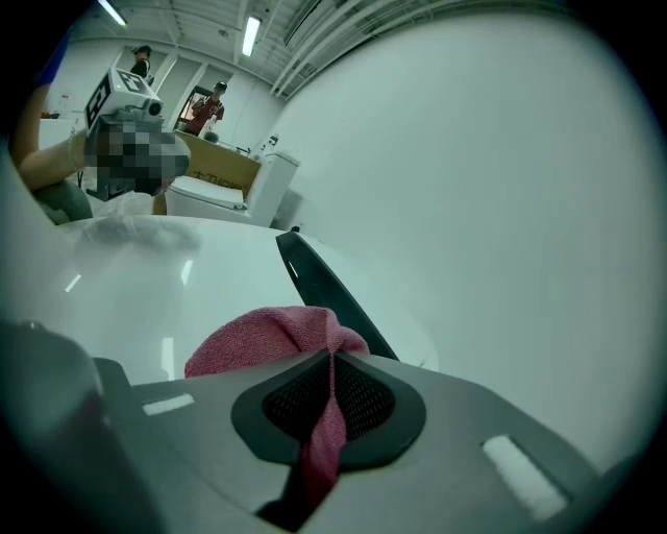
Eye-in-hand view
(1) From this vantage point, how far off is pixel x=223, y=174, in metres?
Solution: 0.800m
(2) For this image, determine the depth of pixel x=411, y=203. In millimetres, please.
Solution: 365mm
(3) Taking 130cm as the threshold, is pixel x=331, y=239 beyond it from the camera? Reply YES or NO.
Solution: NO
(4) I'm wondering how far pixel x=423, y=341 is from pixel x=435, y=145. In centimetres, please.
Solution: 49.5cm
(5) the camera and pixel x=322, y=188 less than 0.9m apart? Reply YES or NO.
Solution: YES
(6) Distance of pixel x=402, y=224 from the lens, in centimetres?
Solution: 37.5cm
